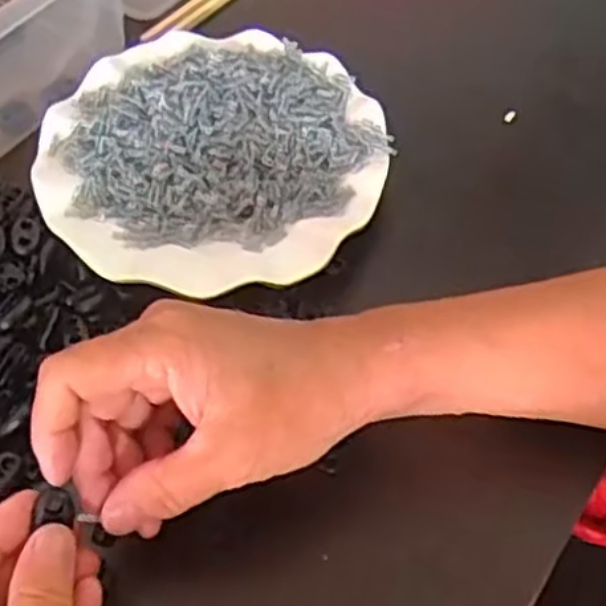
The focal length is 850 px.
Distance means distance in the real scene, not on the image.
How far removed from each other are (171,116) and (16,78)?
121 millimetres

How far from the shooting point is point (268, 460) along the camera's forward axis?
0.307 m

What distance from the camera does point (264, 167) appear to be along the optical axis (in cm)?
44.5

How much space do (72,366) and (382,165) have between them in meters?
0.213

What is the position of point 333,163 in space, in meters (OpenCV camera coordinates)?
(0.016, -0.073, 0.441)

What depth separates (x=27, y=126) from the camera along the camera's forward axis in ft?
1.612

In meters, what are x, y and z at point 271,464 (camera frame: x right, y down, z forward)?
(-0.012, 0.058, 0.308)

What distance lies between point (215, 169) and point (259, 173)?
2.4 centimetres

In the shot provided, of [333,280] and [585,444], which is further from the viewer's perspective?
[333,280]

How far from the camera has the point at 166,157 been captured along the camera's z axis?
17.52 inches

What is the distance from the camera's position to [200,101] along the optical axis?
45.7 cm

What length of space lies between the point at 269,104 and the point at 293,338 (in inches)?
7.24

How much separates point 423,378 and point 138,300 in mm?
155

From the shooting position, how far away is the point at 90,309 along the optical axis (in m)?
0.404

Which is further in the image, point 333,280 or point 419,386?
point 333,280

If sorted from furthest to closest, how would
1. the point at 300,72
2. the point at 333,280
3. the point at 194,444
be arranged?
1. the point at 300,72
2. the point at 333,280
3. the point at 194,444

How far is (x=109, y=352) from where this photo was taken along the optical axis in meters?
0.295

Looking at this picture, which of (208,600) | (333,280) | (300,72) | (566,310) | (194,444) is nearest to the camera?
(194,444)

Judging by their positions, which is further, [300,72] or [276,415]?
[300,72]

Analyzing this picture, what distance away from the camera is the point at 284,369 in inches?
12.18

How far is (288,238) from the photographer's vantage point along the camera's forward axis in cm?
42.4

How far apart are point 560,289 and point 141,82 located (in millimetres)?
258

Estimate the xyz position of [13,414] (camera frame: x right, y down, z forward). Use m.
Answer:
(-0.127, 0.049, 0.366)
